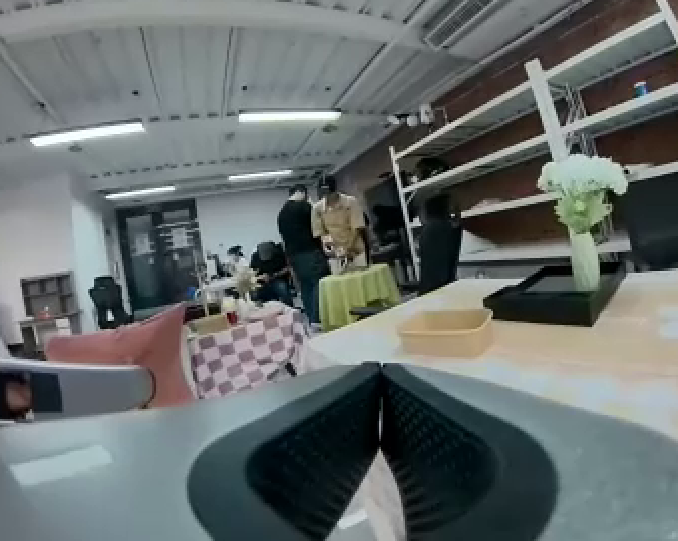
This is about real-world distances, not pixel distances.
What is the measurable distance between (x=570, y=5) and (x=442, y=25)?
3.655 feet

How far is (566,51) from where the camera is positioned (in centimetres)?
166.5

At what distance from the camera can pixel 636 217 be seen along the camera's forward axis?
1054mm

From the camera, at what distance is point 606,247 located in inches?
58.97

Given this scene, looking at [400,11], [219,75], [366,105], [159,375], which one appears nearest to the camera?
[159,375]

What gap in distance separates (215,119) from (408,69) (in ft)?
8.229

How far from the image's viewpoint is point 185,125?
11.364 feet

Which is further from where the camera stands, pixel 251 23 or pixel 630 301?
pixel 251 23

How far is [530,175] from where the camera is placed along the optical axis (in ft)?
7.869

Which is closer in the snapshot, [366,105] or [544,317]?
[544,317]

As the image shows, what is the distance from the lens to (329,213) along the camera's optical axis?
2.978m

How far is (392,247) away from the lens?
14.205 feet

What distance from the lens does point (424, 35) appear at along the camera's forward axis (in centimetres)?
224.0

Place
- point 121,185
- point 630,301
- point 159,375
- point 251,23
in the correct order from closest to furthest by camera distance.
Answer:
point 630,301 < point 159,375 < point 251,23 < point 121,185

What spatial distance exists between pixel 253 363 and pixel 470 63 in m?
3.393

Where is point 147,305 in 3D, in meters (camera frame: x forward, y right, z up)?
(5.207, -3.451, -0.714)

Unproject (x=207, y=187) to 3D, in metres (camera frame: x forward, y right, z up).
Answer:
(5.374, -2.477, 1.476)

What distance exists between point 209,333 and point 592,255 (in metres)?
1.655

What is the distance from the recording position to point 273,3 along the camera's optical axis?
169.9 cm

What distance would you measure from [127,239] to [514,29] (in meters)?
6.377

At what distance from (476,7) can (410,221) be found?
2.298 meters

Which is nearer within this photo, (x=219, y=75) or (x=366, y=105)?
(x=219, y=75)

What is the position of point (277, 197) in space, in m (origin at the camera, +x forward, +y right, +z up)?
(5.811, -1.218, 1.405)
